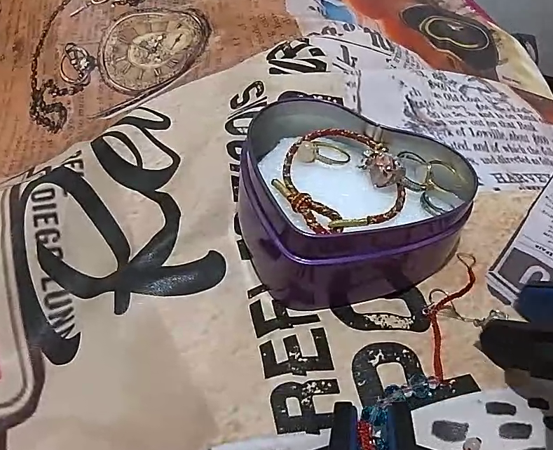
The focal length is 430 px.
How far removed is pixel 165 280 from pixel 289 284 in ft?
0.17

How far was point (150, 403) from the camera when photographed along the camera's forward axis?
0.428ft

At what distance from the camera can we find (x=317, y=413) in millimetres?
116

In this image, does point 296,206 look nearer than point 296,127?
Yes

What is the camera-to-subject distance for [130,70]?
0.44 metres

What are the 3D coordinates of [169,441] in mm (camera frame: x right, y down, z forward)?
(-36, 63, 118)

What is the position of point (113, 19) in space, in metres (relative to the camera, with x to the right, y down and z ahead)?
(-0.201, -0.246, 0.443)

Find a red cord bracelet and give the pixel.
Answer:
[439,340]

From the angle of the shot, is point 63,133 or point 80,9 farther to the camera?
point 80,9

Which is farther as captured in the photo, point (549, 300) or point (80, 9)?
point (80, 9)

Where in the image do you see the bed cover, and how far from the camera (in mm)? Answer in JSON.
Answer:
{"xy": [108, 361], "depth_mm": 145}

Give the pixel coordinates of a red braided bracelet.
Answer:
(374,217)

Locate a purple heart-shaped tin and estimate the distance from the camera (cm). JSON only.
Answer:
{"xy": [346, 256], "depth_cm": 13.9}

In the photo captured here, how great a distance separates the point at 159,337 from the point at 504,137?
0.24 metres

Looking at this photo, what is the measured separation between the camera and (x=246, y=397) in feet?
0.41

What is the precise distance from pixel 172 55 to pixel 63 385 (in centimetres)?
39.5

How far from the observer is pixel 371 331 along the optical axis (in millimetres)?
143

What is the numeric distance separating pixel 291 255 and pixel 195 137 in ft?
0.44

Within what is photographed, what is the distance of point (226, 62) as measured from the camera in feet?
1.31

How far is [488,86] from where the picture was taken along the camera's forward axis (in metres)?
0.30

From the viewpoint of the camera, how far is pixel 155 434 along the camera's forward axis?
0.12 metres
